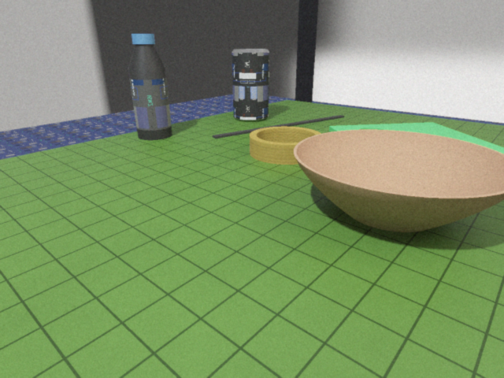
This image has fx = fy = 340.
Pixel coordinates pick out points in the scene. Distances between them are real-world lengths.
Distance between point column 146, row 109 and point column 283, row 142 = 0.22 meters
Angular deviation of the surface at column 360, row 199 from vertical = 36°
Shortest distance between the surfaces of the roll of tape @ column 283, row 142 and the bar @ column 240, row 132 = 0.07 meters
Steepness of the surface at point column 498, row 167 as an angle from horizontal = 57°
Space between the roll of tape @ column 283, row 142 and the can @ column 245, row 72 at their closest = 0.14 meters
